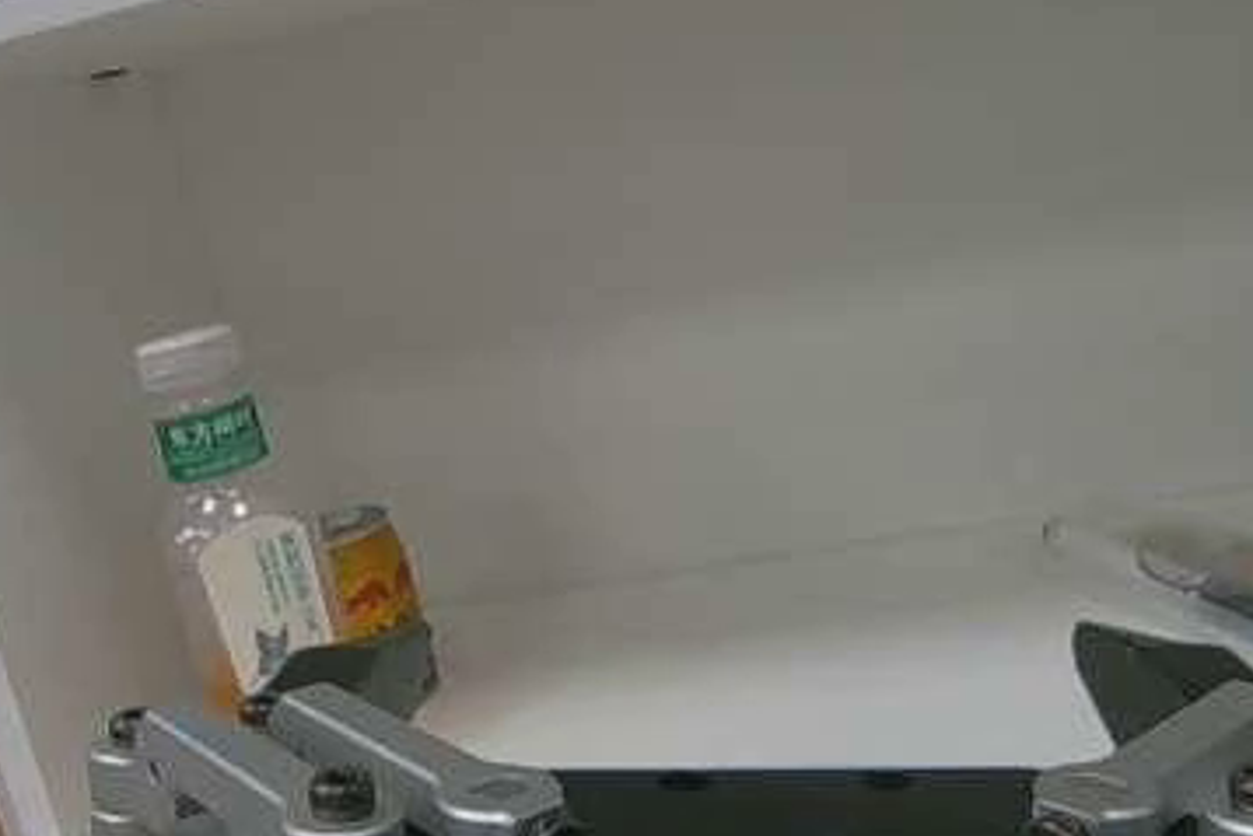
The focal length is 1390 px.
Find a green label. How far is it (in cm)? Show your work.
Pixel: (225, 438)
Opposite edges: (161, 457), (262, 427)
Size in pixels = √((262 − 161)² + (457 − 427)²) = 105 px
True size ≈ 3.9 cm
Distance from the camera = focal length × true size ÷ size in pixels = 1390 × 3.9 ÷ 105 = 51.6 cm
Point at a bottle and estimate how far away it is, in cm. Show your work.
Pixel: (246, 568)
Opposite edges: (165, 533), (277, 505)
Size in pixels = √((277 − 165)² + (533 − 505)²) = 115 px
True size ≈ 4.4 cm
Distance from the camera = focal length × true size ÷ size in pixels = 1390 × 4.4 ÷ 115 = 53.2 cm
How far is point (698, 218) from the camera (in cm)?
69.3
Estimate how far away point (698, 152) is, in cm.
68.6
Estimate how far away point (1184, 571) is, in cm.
55.8
